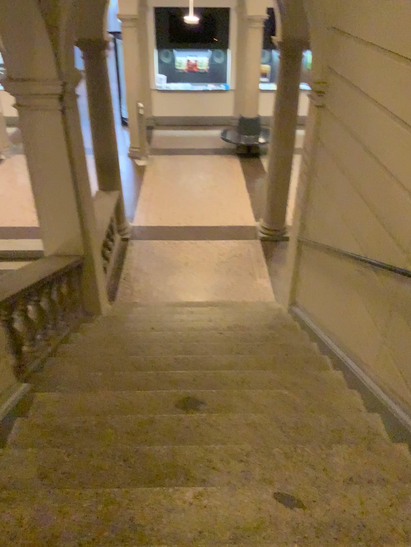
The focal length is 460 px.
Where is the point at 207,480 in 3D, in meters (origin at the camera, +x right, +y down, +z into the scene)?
(0.01, 0.98, 2.20)

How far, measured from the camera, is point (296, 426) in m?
2.73

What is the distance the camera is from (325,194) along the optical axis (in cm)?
401

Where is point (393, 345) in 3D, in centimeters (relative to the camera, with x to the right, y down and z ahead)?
(107, 41, 266)

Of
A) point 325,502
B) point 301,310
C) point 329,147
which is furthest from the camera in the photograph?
point 301,310

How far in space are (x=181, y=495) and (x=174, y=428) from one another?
24.6 inches

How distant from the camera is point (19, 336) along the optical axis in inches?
131

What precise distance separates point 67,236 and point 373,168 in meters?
3.10

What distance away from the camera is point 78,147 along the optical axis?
4.51 meters

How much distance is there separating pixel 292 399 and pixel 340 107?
222 centimetres

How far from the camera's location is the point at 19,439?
2.60m

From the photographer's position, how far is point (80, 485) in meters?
2.19

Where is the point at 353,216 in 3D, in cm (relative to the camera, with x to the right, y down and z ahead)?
(106, -41, 332)

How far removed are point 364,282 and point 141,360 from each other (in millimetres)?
1897

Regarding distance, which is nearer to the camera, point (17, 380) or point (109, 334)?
point (17, 380)

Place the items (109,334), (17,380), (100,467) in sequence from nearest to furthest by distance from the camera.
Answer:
(100,467) < (17,380) < (109,334)

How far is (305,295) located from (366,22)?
99.6 inches

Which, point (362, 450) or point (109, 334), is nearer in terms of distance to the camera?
point (362, 450)

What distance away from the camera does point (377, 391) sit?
2846 mm

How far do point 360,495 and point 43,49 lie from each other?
152 inches

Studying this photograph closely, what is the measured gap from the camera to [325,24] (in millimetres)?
3930

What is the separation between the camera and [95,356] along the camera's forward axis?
13.1ft

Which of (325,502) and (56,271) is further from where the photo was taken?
(56,271)
